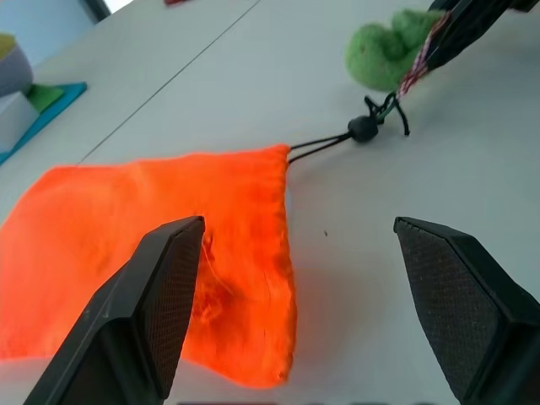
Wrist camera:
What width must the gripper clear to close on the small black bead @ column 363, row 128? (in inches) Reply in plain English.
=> The span of the small black bead @ column 363, row 128 from edge to edge is 0.7 in.
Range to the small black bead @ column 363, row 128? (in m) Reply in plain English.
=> The small black bead @ column 363, row 128 sits 0.205 m from the camera.
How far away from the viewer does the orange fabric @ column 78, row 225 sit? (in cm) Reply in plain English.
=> In this image, the depth of the orange fabric @ column 78, row 225 is roughly 20.1 cm.
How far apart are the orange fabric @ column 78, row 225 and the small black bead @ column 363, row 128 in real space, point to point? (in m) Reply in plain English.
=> Measured point to point, the orange fabric @ column 78, row 225 and the small black bead @ column 363, row 128 are 0.184 m apart.
